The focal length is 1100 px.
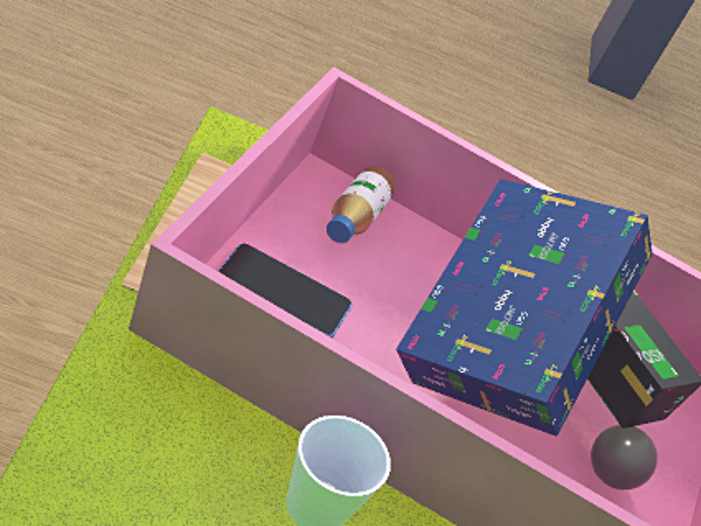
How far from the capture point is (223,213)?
1125 millimetres

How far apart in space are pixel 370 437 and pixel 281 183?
42.4 centimetres

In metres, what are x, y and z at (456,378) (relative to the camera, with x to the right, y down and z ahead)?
(0.100, 0.109, 1.035)

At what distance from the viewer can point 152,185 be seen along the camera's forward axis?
2413 mm

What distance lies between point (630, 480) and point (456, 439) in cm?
22.8

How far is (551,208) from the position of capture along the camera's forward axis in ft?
3.63

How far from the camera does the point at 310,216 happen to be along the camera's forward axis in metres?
1.28

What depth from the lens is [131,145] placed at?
2.48 metres

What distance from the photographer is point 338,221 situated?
1.23m

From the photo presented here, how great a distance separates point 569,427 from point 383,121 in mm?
413

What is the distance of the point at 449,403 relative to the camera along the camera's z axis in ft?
3.73

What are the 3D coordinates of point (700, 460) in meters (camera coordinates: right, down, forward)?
(0.384, 0.217, 1.196)

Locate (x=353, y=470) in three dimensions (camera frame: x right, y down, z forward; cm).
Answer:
(0.3, 19.0, 99.4)

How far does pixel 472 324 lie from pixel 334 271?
0.23m

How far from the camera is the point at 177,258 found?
3.260ft

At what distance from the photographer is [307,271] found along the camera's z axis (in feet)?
3.97
